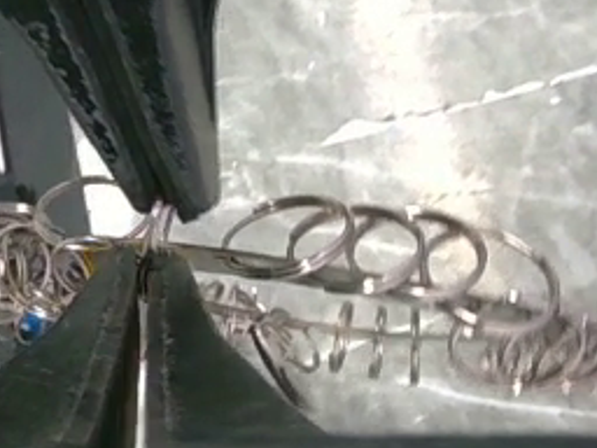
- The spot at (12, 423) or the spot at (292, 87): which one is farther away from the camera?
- The spot at (292, 87)
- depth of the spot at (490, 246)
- 36.0 cm
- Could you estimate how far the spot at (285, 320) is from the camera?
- 35.5 cm
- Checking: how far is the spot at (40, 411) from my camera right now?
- 8.2 cm
